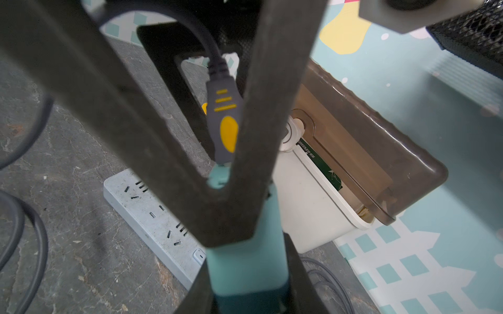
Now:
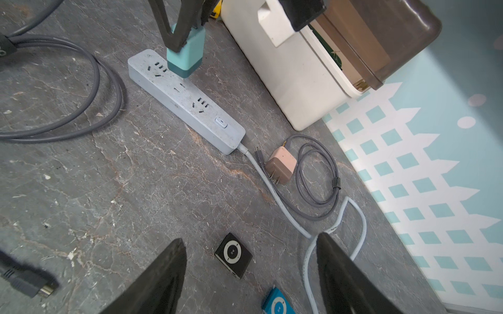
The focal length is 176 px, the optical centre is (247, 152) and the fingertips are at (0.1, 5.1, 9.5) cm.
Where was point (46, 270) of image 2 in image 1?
out of view
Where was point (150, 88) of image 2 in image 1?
[121, 212]
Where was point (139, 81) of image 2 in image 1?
[112, 202]
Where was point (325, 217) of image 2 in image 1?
out of view
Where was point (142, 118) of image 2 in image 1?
[99, 253]
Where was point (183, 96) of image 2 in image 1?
[159, 223]
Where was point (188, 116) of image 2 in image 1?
[159, 250]
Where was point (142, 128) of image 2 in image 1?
[93, 269]
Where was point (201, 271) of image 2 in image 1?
out of view
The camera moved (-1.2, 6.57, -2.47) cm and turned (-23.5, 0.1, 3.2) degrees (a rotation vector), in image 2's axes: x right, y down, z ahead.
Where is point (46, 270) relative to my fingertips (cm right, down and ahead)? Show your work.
In image 1: out of view, so can't triangulate
Depth by eye ≈ 14.4 cm
Right of the camera ≈ -16.5 cm
Down from the camera ≈ 9.0 cm
From the fingertips = (right, down, depth) - fingertips = (-16.5, 9.0, 14.4) - (0.1, 5.1, 9.5) = (-16.6, 3.9, 4.9) cm
Between the fingers? no
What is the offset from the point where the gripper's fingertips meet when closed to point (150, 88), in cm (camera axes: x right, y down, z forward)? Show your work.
In image 1: (121, 212)
Lens distortion: small, but non-square pixels can throw off triangulation
Depth by eye ≈ 23.5 cm
Right of the camera ≈ -13.0 cm
Down from the camera ≈ -7.9 cm
From the fingertips = (right, down, depth) - fingertips = (-13.0, -7.9, 23.5) - (0.1, 5.1, 9.5) = (-13.1, -13.0, 14.0) cm
Between the fingers? no
